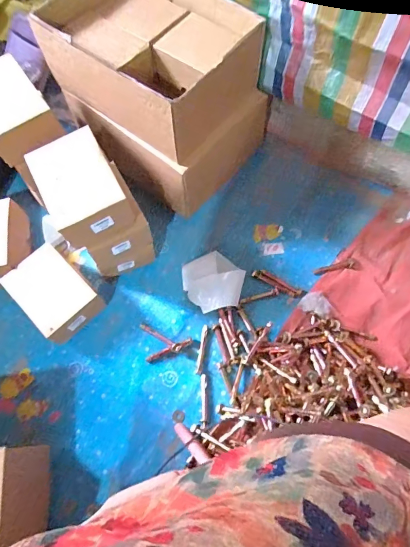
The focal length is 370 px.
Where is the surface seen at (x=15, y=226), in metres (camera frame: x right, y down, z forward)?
(-0.450, -0.112, 0.885)

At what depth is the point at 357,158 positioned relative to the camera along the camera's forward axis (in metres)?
0.982

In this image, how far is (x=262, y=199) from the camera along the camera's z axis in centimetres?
99.9

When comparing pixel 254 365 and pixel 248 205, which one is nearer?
pixel 254 365

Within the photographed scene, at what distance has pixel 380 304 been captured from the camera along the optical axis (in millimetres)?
899

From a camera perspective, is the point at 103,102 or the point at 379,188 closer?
the point at 103,102

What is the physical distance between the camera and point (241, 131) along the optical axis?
91.1cm

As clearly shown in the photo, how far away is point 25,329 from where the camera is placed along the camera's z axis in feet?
2.856

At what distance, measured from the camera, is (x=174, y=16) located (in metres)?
0.831

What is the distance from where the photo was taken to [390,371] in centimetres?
78.0

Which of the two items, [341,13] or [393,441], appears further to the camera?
[341,13]

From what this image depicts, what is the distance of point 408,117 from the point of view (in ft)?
2.458

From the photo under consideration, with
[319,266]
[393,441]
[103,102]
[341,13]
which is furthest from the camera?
[319,266]

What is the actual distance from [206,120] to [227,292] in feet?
1.246

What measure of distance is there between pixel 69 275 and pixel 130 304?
6.14 inches

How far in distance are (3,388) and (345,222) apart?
36.17 inches

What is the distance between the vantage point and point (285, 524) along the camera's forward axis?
0.372ft

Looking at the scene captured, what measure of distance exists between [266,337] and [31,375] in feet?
1.764

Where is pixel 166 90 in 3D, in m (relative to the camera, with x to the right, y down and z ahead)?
(-0.090, -0.428, 0.870)

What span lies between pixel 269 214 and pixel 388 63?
419 millimetres

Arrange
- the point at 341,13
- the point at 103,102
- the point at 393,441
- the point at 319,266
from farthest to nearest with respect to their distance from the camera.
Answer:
1. the point at 319,266
2. the point at 103,102
3. the point at 341,13
4. the point at 393,441

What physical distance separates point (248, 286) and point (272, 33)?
0.551 meters

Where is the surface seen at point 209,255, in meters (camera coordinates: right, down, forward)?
(0.011, -0.043, 0.925)
